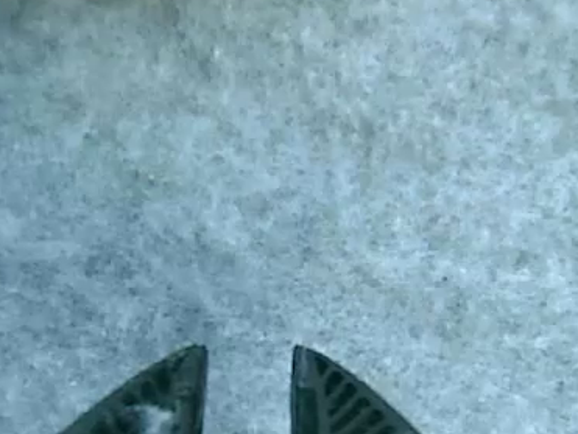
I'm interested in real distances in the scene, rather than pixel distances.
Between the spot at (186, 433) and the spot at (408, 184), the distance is 65 millimetres.
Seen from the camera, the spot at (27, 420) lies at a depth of 124 millimetres.
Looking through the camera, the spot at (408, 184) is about 138 millimetres away.
